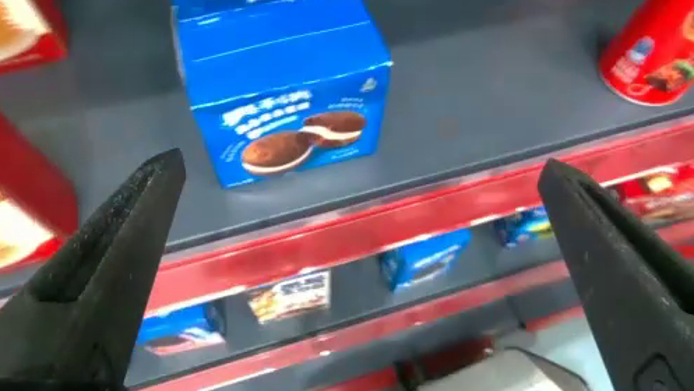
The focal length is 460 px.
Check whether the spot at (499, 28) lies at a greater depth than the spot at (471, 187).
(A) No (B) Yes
B
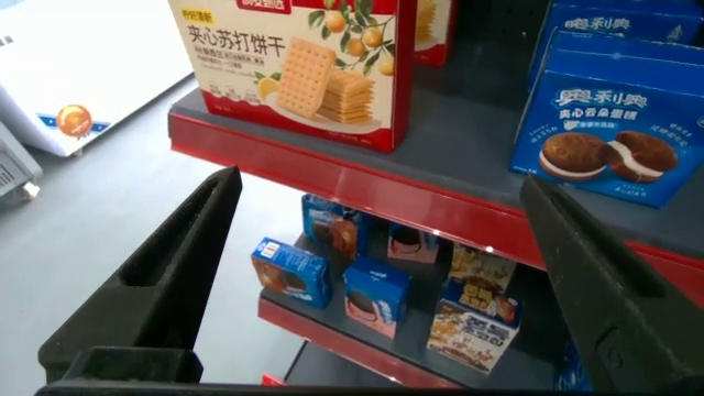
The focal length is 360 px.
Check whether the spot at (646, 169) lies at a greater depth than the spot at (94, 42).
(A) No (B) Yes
A
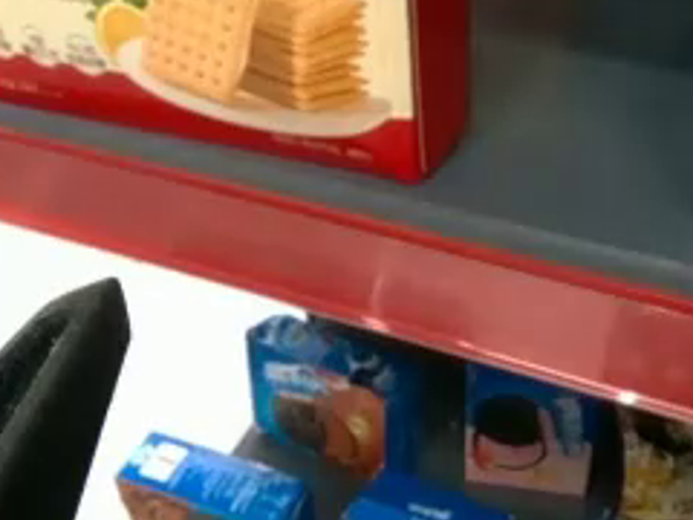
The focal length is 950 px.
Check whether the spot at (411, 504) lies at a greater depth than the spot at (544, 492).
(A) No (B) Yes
A
